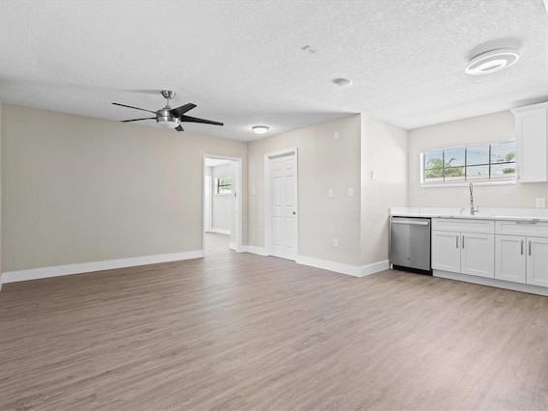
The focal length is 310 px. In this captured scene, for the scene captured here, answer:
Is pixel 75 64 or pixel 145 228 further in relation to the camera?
pixel 145 228

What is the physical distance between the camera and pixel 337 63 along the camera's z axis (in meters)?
3.01

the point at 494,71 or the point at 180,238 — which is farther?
the point at 180,238

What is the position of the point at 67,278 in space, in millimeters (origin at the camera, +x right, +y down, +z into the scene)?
(-3053, 1074, 4485)

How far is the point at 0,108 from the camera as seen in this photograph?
4111 mm

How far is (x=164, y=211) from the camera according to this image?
5768 mm

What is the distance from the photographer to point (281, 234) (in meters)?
6.34

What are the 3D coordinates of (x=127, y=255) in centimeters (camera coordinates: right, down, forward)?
(-255, 87, 532)

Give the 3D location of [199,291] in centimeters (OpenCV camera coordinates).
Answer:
(-94, 108, 382)

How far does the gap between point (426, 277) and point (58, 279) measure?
17.8 feet

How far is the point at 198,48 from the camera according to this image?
107 inches

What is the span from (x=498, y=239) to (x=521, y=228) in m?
0.29

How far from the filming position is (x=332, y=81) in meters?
3.46

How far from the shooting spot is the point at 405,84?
11.6 feet

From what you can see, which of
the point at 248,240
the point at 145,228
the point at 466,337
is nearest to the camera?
the point at 466,337

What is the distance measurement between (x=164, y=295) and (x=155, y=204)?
8.08ft

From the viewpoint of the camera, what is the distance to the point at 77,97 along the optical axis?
4001 mm

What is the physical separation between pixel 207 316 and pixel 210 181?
28.9 ft

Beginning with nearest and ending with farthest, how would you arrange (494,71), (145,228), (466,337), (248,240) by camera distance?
(466,337), (494,71), (145,228), (248,240)

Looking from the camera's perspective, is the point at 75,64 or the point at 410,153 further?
the point at 410,153

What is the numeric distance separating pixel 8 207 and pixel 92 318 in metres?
2.63

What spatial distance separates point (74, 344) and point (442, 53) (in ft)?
13.1

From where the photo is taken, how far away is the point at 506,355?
7.39 feet
